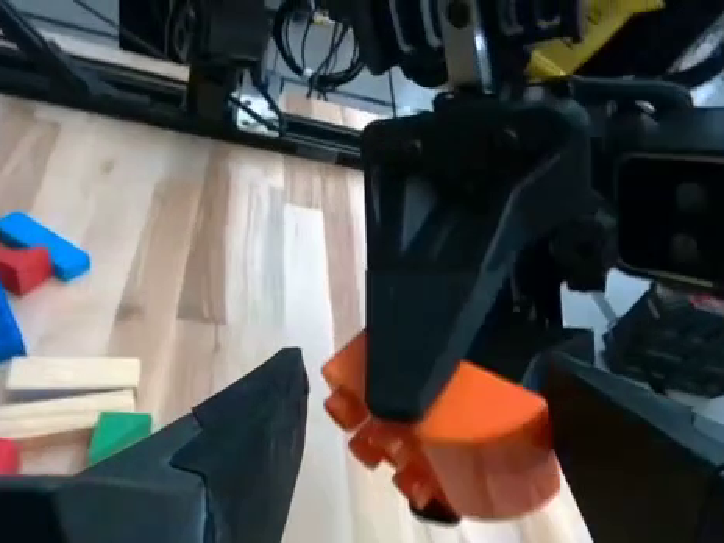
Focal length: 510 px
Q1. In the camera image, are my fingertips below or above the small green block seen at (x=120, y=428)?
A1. above

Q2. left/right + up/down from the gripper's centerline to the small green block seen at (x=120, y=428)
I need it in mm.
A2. 166 left, 130 down

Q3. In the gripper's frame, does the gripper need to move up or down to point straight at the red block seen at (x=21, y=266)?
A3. down

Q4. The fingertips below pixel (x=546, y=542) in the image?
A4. no

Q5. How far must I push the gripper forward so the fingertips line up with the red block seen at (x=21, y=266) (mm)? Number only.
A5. 244

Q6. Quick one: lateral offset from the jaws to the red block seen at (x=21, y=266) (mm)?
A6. 267 left

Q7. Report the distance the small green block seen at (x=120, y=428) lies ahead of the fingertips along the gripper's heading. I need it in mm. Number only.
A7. 156

